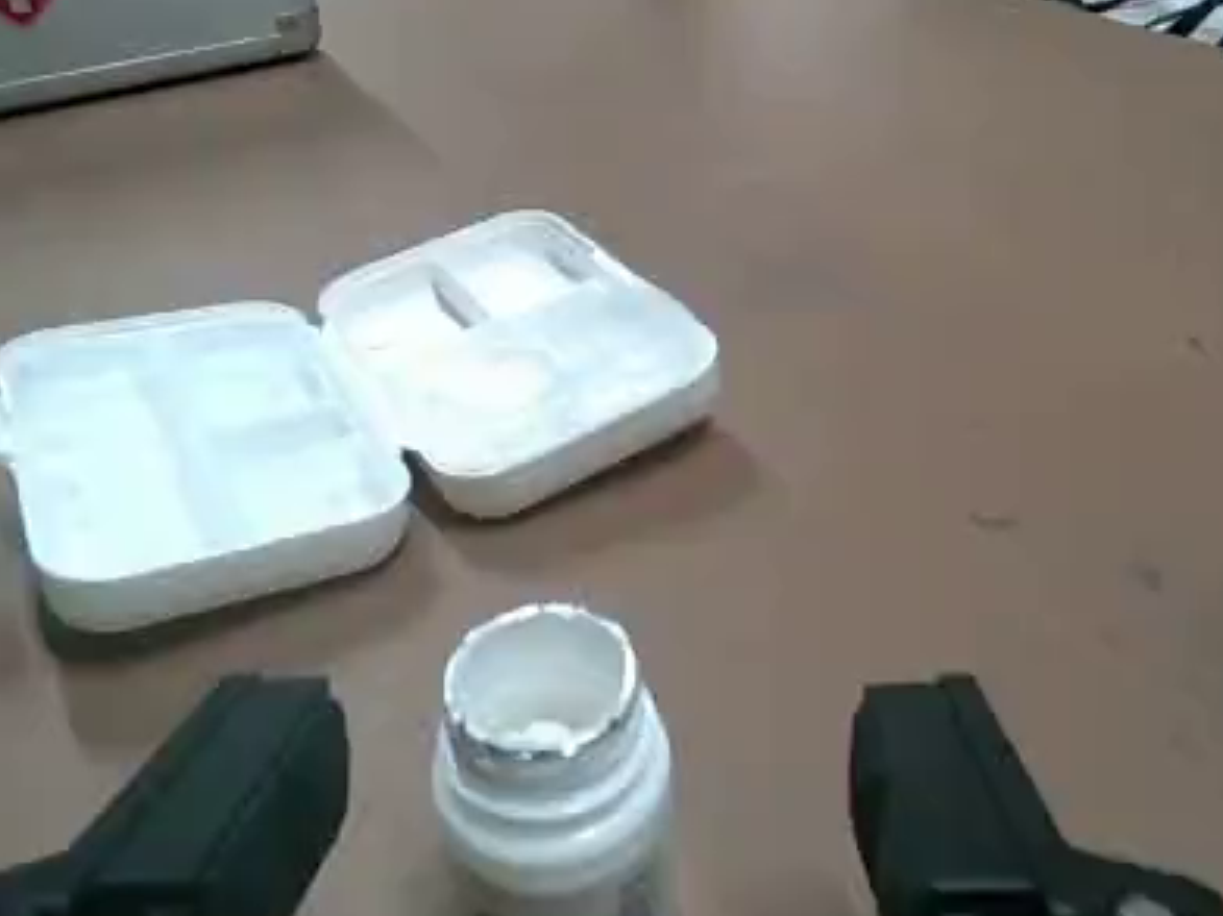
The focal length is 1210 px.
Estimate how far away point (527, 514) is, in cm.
27.5
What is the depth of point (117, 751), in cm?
21.8
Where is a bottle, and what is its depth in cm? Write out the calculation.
Position in the image: (555, 748)
Edge pixels: (446, 837), (669, 790)
Size in the image = sqrt((669 - 446)^2 + (837 - 790)^2) = 228 px
Physical size: about 3.0 cm
Depth = focal length * physical size / size in the image = 1210 * 3.0 / 228 = 15.9 cm
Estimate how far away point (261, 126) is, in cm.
49.4
